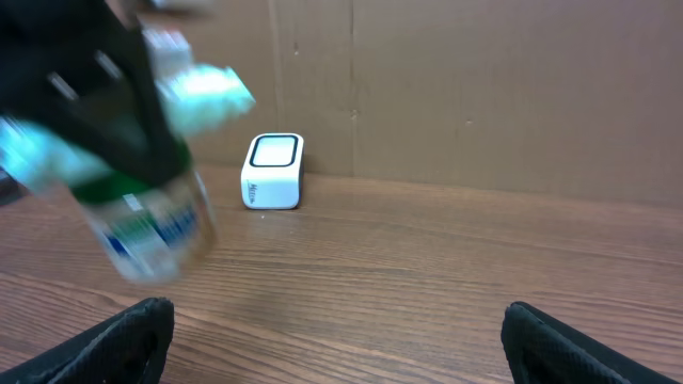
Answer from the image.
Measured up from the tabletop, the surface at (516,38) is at 0.240 m.
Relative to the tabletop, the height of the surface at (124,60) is 0.248 m.
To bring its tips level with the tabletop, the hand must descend 0.187 m.
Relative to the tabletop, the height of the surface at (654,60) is 0.211 m.
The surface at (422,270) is 0.000 m above the tabletop.
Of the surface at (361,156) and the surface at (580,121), the surface at (361,156) is lower.
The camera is 0.259 m above the tabletop.
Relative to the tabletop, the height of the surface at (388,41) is 0.237 m.
